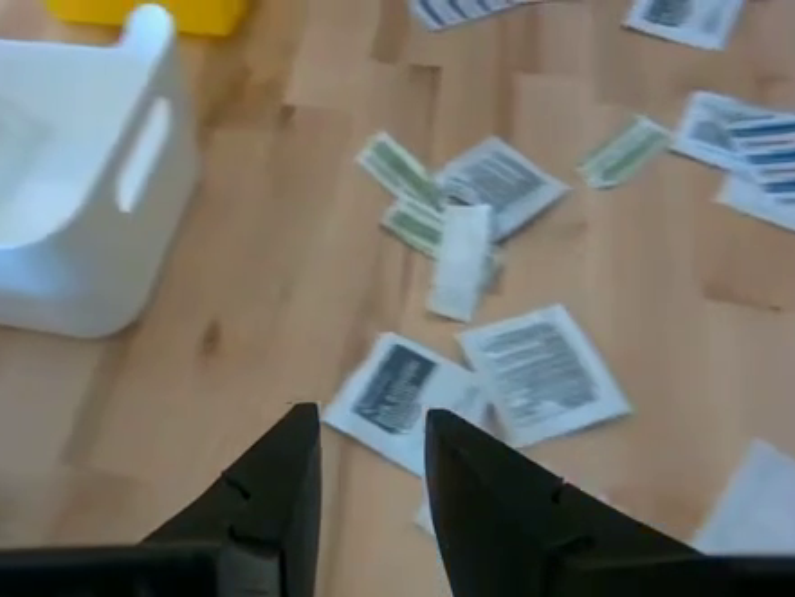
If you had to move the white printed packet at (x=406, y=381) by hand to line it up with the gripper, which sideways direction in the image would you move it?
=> left
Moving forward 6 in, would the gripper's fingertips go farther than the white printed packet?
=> Yes
